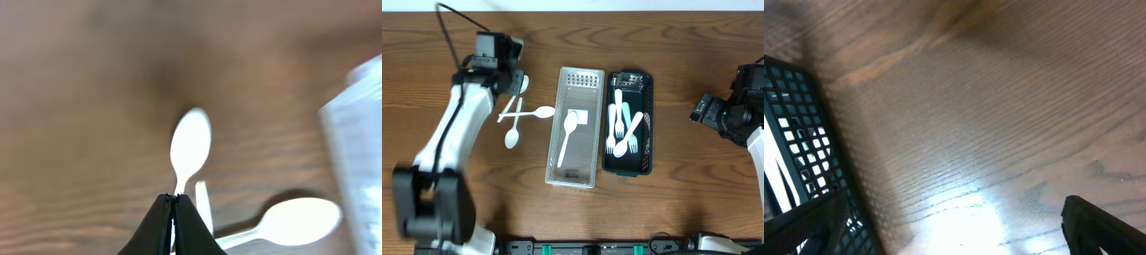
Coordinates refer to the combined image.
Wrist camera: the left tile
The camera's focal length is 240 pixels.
How should I move — left/right, up/down — so the gripper aims at the loose spoon at 294,221? Give it in cm. Just the number. Count right and down as positive.
Answer:
+11.6, +10.8
What's the distance to the loose spoon at 294,221 from the camera position? Give it in cm. Just the number.
Answer:
22.1
